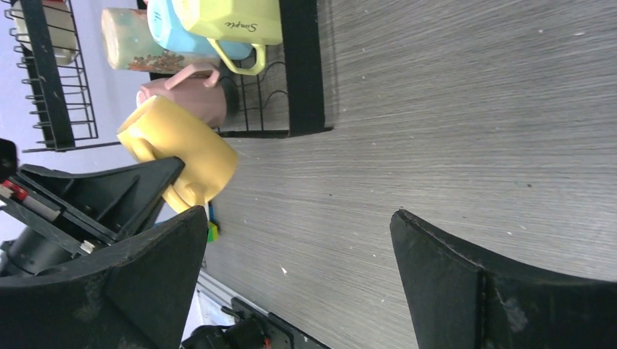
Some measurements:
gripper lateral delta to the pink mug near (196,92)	left: 155 mm
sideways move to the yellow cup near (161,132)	left: 127 mm
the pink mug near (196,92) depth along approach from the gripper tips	309 mm
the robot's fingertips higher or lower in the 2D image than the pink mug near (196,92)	lower
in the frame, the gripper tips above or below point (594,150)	below
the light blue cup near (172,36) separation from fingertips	304 mm
